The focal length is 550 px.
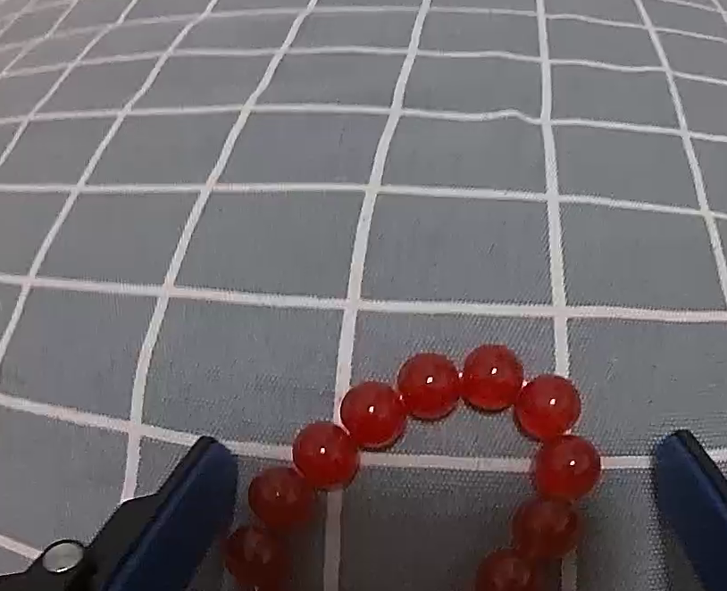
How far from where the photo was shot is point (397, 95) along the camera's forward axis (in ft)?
0.572

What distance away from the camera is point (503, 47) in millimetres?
189

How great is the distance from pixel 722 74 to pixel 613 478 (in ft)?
0.585

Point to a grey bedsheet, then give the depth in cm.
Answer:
[449,69], 18.2 cm

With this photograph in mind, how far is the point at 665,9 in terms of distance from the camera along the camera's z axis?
20.8 cm

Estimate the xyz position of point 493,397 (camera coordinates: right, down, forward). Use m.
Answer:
(0.027, 0.022, 0.112)

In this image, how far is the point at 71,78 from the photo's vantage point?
0.203m

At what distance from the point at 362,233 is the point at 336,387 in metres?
0.043

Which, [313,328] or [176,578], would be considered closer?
[176,578]

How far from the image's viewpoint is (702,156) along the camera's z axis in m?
0.152

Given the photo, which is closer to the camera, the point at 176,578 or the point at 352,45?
the point at 176,578

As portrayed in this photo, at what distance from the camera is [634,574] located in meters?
0.094

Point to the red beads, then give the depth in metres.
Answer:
(413, 528), 0.105 metres

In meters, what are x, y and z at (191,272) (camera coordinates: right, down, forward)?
(-0.046, -0.006, 0.141)

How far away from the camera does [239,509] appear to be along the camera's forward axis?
0.361ft

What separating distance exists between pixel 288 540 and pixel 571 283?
0.090 metres

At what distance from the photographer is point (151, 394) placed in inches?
4.89

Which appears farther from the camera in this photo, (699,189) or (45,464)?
(699,189)
